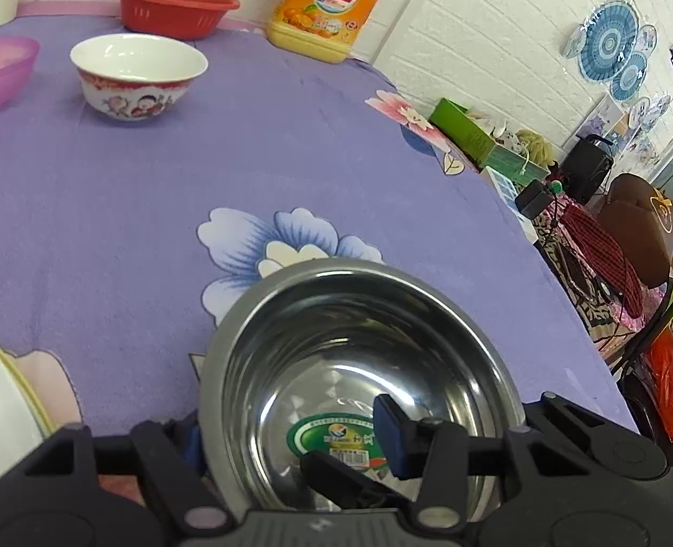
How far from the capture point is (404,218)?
34.0 centimetres

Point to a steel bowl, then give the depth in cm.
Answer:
(355, 346), 17.6 cm

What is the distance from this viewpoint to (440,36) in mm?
745

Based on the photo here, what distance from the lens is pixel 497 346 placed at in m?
0.280

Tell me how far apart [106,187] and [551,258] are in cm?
73.4

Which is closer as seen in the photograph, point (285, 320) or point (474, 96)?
point (285, 320)

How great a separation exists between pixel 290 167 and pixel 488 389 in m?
0.232

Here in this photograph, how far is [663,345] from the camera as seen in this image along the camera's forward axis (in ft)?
2.751

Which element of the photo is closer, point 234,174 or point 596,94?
point 234,174

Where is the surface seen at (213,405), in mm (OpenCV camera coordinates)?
(-36, 38, 108)

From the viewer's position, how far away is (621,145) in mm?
1282

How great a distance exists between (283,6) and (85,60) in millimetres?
396

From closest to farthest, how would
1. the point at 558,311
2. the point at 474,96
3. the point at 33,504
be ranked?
the point at 33,504 → the point at 558,311 → the point at 474,96

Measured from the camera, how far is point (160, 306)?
0.594 feet

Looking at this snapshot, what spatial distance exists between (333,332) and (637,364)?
1183 millimetres

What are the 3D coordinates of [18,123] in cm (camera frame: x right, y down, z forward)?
(-24.1, -12.3, 21.5)

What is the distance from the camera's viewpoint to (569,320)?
1.220 feet

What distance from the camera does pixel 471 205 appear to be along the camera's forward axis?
43.6 centimetres
